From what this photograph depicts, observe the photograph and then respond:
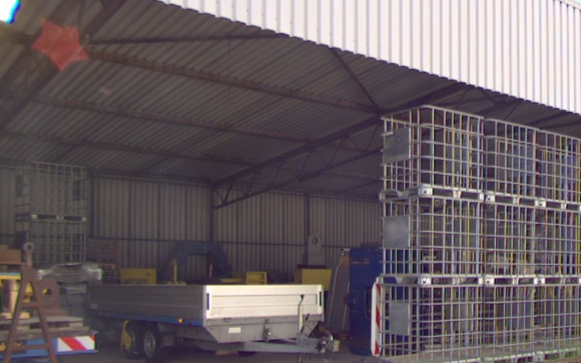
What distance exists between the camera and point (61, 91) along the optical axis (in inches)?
598

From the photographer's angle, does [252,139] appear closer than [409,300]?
No

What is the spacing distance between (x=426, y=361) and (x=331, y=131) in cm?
1025

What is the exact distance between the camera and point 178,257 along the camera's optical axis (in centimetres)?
2197

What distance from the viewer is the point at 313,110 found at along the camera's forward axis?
16760 millimetres

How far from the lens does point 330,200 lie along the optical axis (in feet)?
85.4

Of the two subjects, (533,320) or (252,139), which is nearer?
(533,320)

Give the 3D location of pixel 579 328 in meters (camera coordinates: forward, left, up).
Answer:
(10.72, -4.66, -2.26)

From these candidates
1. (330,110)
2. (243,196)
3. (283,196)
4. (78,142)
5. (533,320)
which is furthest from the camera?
(283,196)

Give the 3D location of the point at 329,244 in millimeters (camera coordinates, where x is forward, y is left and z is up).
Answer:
(25724, -1466, -2221)

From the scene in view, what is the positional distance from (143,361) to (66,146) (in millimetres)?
10165

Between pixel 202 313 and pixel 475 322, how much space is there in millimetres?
4919

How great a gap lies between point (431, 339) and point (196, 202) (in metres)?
13.9

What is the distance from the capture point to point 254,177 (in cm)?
2352

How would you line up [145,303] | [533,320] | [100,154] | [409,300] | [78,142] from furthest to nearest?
[100,154]
[78,142]
[533,320]
[145,303]
[409,300]

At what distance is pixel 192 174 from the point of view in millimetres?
22847

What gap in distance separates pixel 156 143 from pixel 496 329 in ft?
38.8

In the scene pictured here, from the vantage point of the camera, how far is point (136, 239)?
71.7 feet

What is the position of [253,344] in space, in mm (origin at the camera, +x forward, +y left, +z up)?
(9075, 470, -2023)

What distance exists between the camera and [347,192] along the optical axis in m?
26.4

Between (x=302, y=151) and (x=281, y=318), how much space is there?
11.0m

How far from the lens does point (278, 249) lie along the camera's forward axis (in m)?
24.6

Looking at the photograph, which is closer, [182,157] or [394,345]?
[394,345]
